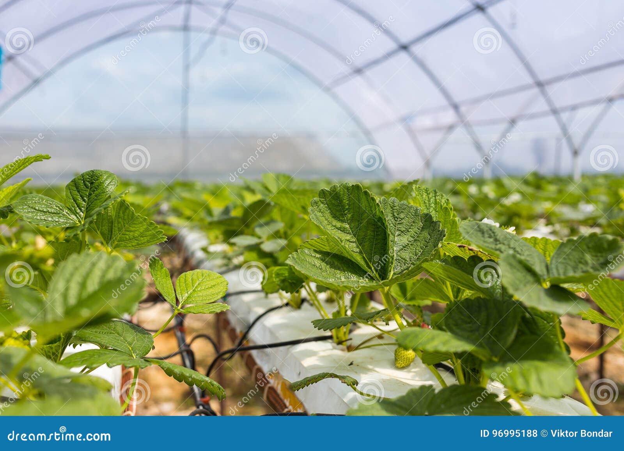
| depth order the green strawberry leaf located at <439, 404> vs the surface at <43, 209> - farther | the surface at <43, 209> |
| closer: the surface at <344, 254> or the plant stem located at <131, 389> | the plant stem located at <131, 389> |
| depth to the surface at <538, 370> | 42.6 cm |
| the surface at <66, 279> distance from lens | 40.9 cm |
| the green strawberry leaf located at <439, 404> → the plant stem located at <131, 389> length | 25.3 cm |
